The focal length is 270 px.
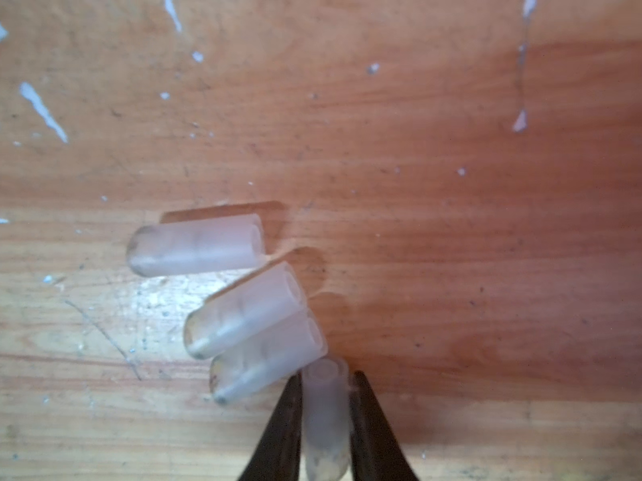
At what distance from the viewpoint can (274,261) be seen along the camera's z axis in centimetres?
9.0

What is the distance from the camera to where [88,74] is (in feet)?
0.269

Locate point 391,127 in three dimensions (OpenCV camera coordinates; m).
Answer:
(0.022, -0.033, 0.081)

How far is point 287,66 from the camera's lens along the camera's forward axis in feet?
0.260

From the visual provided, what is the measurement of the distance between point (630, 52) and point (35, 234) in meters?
0.193

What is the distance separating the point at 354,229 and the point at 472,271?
42 mm

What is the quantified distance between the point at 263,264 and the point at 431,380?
0.071 meters

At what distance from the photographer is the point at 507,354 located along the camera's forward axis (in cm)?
9.4

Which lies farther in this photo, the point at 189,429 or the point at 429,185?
the point at 189,429

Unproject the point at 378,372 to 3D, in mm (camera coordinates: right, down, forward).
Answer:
(21, 44, 97)

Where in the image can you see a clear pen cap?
[325,416]

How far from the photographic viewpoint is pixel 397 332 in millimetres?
94

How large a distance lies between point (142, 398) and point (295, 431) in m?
0.067

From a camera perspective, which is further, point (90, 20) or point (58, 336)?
point (58, 336)

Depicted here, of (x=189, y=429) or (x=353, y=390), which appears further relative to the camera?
(x=189, y=429)

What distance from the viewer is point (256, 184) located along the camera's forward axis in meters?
0.086

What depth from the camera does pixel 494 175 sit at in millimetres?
83

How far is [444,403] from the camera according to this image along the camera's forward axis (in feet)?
0.323
